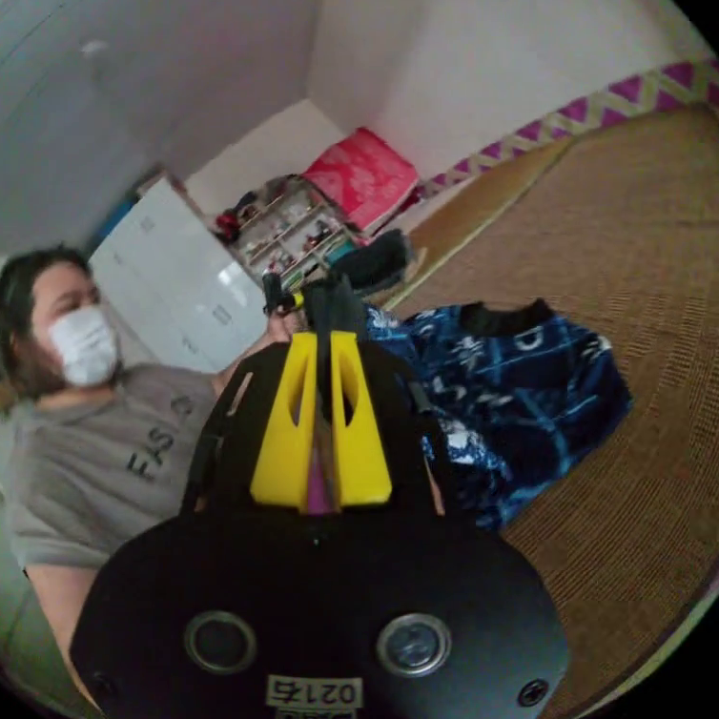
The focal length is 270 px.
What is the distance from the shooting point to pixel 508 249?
28.63 inches

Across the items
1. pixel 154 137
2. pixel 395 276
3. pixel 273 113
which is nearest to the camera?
pixel 395 276

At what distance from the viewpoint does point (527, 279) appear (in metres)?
0.565

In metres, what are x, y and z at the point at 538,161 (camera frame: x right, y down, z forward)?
(1.117, -1.121, 1.142)

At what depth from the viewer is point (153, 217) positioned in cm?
218.9

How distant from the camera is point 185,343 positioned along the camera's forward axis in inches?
108.14

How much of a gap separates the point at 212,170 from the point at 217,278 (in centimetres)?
190.3

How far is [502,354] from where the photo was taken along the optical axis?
0.461m

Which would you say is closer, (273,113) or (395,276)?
(395,276)

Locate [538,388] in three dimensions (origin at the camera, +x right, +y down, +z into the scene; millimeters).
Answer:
(275, 49, 369)

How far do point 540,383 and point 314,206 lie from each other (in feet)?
11.568

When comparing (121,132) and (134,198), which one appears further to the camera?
(134,198)

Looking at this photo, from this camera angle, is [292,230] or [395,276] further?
[292,230]

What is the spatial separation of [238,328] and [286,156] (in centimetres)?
254.0

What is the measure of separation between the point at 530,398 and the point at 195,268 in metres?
3.140

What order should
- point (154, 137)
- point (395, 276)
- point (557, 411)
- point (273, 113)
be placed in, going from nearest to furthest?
point (557, 411), point (395, 276), point (154, 137), point (273, 113)

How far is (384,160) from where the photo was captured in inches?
108.53

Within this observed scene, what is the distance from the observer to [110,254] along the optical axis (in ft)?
7.100

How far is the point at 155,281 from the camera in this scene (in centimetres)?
244.1

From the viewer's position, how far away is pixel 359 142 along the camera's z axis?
271.2 centimetres

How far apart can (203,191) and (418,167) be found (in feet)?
9.689

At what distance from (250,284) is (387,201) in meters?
1.883

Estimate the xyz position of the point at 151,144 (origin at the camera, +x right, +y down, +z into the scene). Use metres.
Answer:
(-2.252, -2.356, 1.777)
